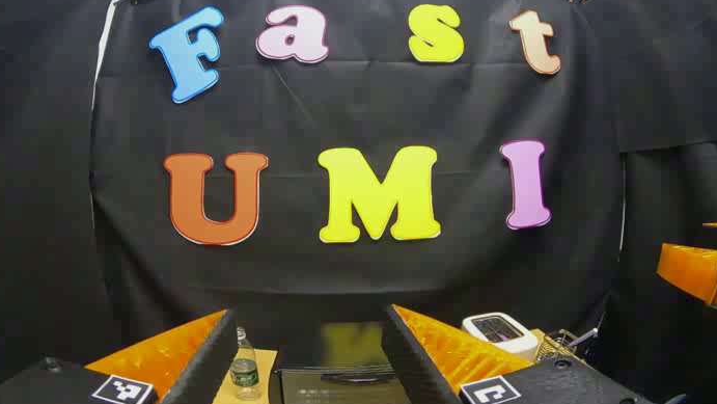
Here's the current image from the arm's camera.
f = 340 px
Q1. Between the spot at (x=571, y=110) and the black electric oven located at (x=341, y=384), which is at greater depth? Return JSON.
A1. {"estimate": "spot at (x=571, y=110)"}

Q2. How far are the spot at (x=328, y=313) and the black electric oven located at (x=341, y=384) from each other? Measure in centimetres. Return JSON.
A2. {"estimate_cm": 40.8}

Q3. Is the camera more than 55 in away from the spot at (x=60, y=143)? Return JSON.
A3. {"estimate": false}

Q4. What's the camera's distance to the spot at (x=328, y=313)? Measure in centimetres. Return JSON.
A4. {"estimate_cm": 86.0}

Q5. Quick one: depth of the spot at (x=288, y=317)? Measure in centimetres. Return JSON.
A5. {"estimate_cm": 85.0}

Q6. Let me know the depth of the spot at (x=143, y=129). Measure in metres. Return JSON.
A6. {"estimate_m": 0.789}

